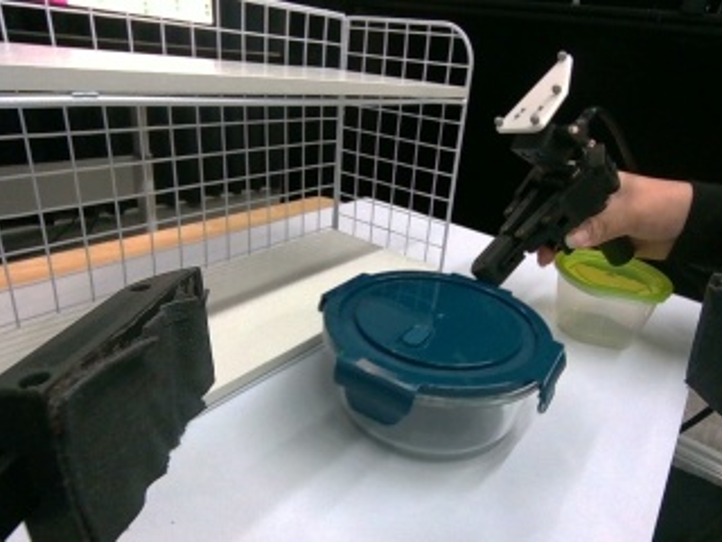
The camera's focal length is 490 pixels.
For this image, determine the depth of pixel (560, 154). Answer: Somewhere near 34.9cm.
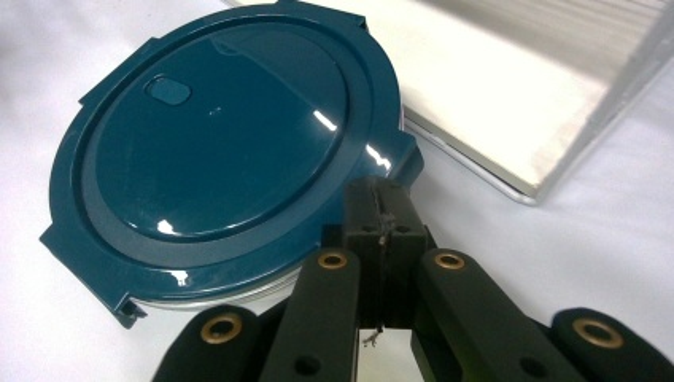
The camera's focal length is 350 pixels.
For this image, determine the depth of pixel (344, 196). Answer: Somewhere near 9.3cm.
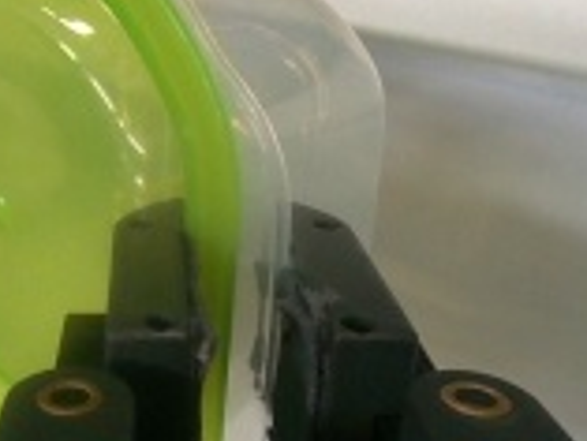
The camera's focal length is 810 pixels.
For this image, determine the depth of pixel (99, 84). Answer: Somewhere near 11.7cm.
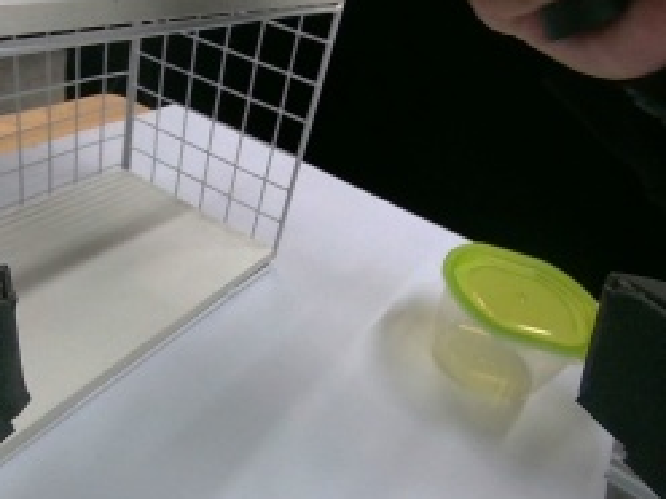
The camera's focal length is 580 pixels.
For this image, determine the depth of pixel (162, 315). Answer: Somewhere near 33.9cm.
